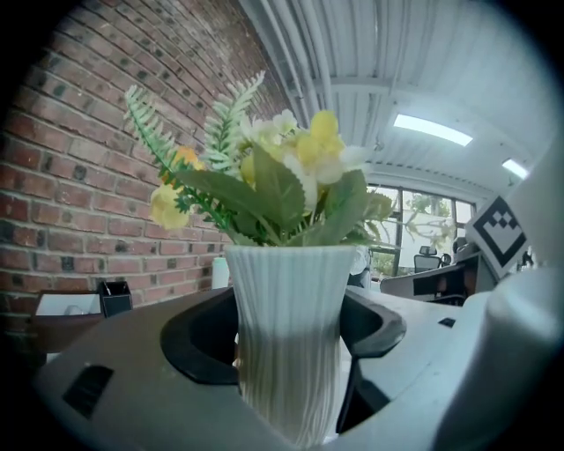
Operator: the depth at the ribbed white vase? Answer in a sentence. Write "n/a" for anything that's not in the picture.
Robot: The ribbed white vase lies at roughly 6.8 cm from the camera.
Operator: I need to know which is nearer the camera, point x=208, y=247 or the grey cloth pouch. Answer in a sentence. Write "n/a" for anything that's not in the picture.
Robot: n/a
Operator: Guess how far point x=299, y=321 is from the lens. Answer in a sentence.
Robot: Point x=299, y=321 is at a depth of 7.2 cm.
